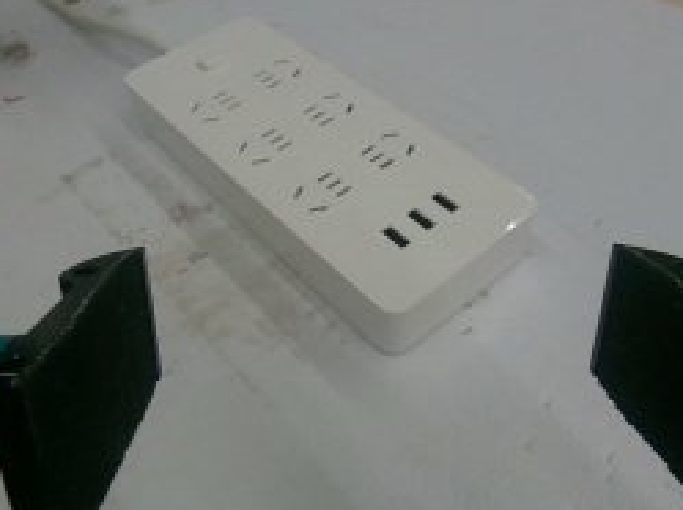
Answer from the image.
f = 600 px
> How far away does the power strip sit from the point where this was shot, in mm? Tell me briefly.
It's roughly 269 mm from the lens.
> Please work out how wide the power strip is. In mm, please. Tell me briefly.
Just about 90 mm.
